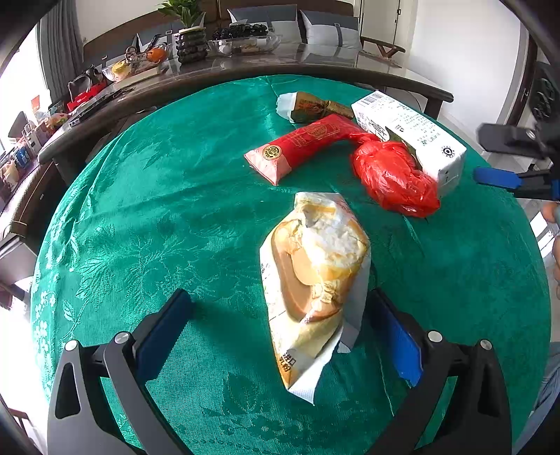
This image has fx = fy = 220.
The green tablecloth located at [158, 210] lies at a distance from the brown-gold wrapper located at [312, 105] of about eighteen centimetres.
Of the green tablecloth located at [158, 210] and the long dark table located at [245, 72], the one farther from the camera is the long dark table.
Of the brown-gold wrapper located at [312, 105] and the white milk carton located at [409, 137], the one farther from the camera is the brown-gold wrapper.
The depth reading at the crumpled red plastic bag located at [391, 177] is thirteen centimetres.
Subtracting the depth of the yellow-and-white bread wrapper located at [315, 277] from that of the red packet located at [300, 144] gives eight centimetres.
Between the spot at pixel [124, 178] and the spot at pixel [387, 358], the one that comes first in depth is the spot at pixel [387, 358].
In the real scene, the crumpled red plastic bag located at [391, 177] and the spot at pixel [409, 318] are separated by nine centimetres, point to point.
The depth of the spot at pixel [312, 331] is seven centimetres.
